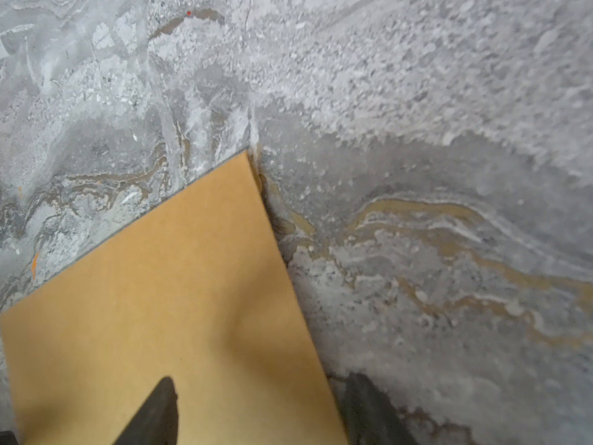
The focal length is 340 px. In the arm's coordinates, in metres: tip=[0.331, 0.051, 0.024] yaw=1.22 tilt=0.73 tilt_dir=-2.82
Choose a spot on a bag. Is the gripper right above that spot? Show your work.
Bag: pixel (167, 298)
Going straight down, the gripper lands at: (285, 382)
Offset right in the picture ≈ -0.050 m
Offset up in the picture ≈ 0.019 m
Picture right, in the arm's axes = (cos(yaw), sin(yaw)) = (cos(1.22), sin(1.22)) = (0.344, 0.939)
Picture up, in the arm's axes = (-sin(yaw), cos(yaw)) = (-0.939, 0.344)
Move = offset right × picture right + offset up × picture up = -0.050 × (0.344, 0.939) + 0.019 × (-0.939, 0.344) = (-0.035, -0.040) m
New position = tip + move = (0.331, 0.051) + (-0.035, -0.040) = (0.296, 0.011) m
Length of the move = √((-0.035)² + (-0.040)²) = 0.053 m
Lined up (within 0.02 m)? 0.053 ≥ 0.02, so no
